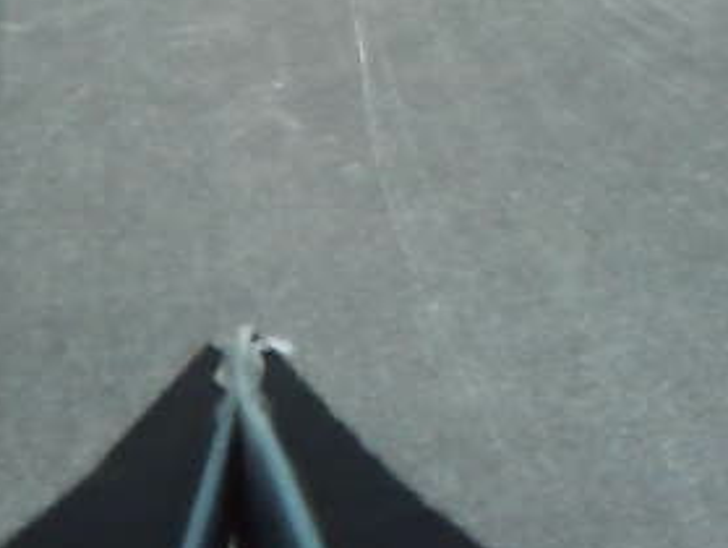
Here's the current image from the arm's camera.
Would the point at x=288, y=379 be farther from the viewpoint than the point at x=16, y=471?
no

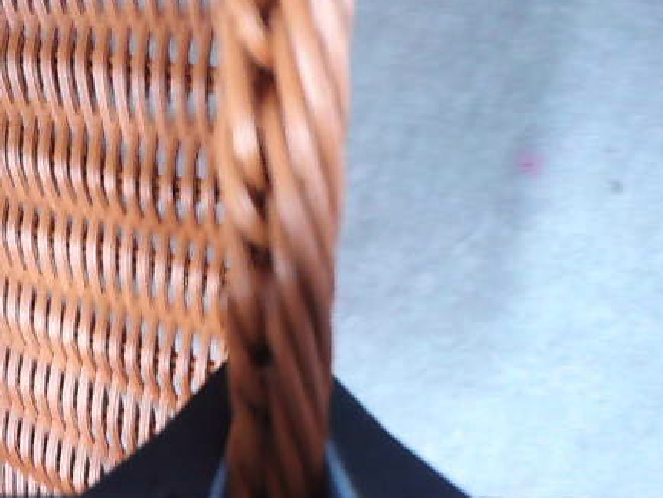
Would the point at x=495, y=108 be farther from the viewpoint than the point at x=103, y=195?
yes

